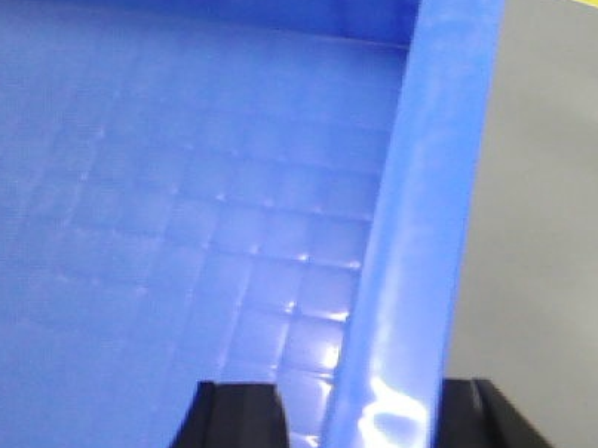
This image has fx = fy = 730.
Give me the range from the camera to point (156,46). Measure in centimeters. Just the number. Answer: 34.4
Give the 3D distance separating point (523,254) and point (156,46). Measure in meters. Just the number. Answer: 1.252
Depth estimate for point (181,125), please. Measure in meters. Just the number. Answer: 0.316
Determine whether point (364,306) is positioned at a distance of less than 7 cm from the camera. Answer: No.
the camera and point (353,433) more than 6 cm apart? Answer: Yes.
